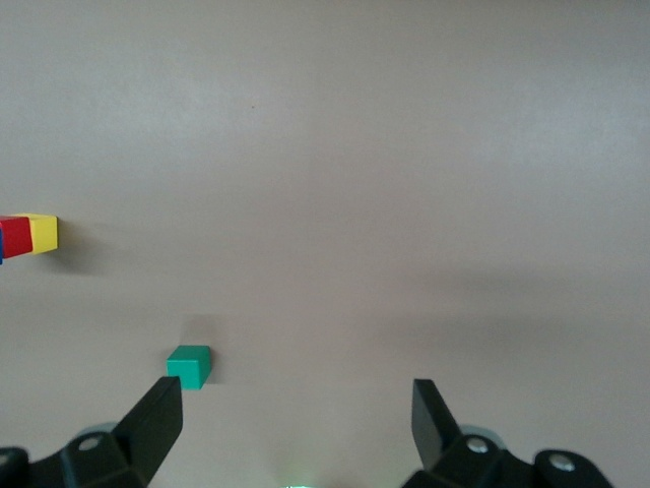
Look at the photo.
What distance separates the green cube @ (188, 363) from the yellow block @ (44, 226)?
Best guess: 0.29 metres.

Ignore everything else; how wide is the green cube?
Roughly 0.07 metres.

